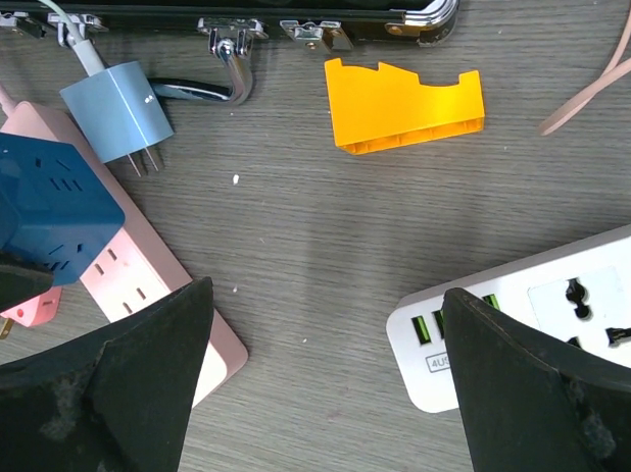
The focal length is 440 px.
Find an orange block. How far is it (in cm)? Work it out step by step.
Position in the image: (403, 102)
Edge pixels: (330, 109), (482, 89)
Apparent span = sqrt((482 - 330)^2 + (109 - 89)^2) = 153 px
Real span: about 6.4 cm
Depth = focal length * real span / apparent span = 440 * 6.4 / 153 = 18.4 cm
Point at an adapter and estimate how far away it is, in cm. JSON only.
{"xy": [7, 209], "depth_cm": 18.3}
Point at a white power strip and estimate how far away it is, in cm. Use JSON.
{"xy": [615, 296], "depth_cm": 16.8}
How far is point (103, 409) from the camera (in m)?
0.081
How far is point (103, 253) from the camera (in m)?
0.244
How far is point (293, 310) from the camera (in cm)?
24.2
